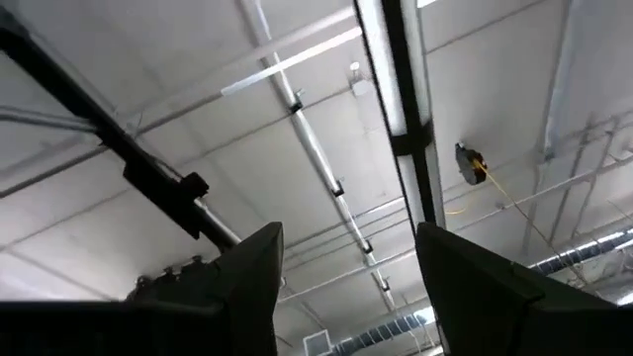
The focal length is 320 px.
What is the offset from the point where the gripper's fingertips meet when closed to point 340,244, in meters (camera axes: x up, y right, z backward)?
(-0.646, 0.223, -3.151)

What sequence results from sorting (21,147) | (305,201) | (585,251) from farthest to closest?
(585,251), (305,201), (21,147)

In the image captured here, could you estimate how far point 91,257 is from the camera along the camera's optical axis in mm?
2750

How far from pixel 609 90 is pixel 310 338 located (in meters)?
4.05

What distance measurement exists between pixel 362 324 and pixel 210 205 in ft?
8.99

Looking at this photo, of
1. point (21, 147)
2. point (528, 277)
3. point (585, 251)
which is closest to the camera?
point (528, 277)

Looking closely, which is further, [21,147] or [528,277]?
[21,147]

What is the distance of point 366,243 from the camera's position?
3.27 metres

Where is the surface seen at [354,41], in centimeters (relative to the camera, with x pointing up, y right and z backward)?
(81.7, 21.7, -187.4)

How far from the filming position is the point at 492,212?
328.7 cm

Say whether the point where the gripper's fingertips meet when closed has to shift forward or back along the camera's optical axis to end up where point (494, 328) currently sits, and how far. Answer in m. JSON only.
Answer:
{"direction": "back", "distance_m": 0.043}

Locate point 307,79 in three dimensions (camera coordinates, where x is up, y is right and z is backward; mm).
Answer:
(622, -67, -1984)

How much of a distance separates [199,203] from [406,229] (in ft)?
9.13

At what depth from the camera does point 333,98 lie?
2124 millimetres

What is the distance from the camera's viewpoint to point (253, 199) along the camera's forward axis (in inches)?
102.94

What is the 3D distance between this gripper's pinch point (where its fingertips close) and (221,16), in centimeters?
178.9

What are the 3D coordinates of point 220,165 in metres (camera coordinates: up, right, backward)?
(0.102, -0.713, -2.326)

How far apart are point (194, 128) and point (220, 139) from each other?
181 millimetres

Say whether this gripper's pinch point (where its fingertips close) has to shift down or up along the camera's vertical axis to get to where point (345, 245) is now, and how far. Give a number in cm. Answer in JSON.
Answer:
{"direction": "down", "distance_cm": 66.3}

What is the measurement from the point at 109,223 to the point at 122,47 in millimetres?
1552

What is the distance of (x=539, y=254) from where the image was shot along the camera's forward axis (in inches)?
153.44

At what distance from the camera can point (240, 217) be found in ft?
8.92

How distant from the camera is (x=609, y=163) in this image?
10.215ft

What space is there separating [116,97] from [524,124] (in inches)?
115.46

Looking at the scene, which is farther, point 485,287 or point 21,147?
point 21,147

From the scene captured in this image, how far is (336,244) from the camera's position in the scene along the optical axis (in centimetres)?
324.7
